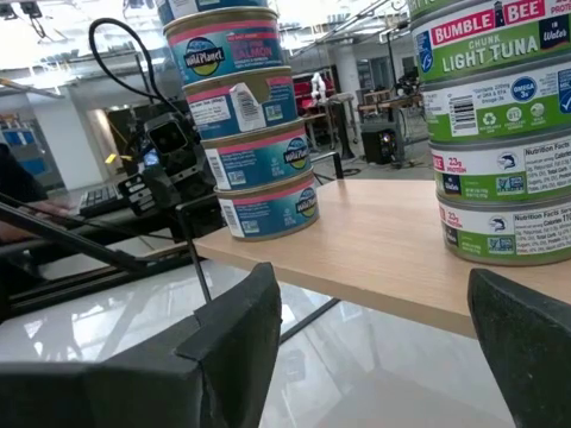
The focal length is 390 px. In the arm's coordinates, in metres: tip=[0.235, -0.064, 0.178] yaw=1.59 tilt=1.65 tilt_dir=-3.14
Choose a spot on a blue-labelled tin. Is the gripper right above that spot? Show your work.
Blue-labelled tin: at (240, 102)
Where the gripper would land: below the image
Offset right in the image ≈ -0.070 m
Offset up in the image ≈ 0.188 m
Image right, in the arm's axes = (cos(yaw), sin(yaw)) = (cos(1.59), sin(1.59)) = (-0.019, 1.000)
Image up, in the arm's axes = (-sin(yaw), cos(yaw)) = (-1.000, -0.019)
Move = offset right × image right + offset up × image up = -0.070 × (-0.019, 1.000) + 0.188 × (-1.000, -0.019) = (-0.187, -0.074) m
New position = tip + move = (0.235, -0.064) + (-0.187, -0.074) = (0.048, -0.138) m
Distance to move = √((-0.187)² + (-0.074)²) = 0.201 m
Lined up (within 0.02 m)? 0.201 ≥ 0.02, so no
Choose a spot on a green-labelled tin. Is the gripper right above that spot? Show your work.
Green-labelled tin: at (521, 100)
Where the gripper would land: below the image
Offset right in the image ≈ 0.076 m
Offset up in the image ≈ 0.074 m
Image right, in the arm's axes = (cos(yaw), sin(yaw)) = (cos(1.59), sin(1.59)) = (-0.019, 1.000)
Image up, in the arm's axes = (-sin(yaw), cos(yaw)) = (-1.000, -0.019)
Move = offset right × image right + offset up × image up = 0.076 × (-0.019, 1.000) + 0.074 × (-1.000, -0.019) = (-0.075, 0.075) m
New position = tip + move = (0.235, -0.064) + (-0.075, 0.075) = (0.160, 0.011) m
Distance to move = √((-0.075)² + 0.075²) = 0.106 m
Lined up (within 0.02 m)? 0.106 ≥ 0.02, so no
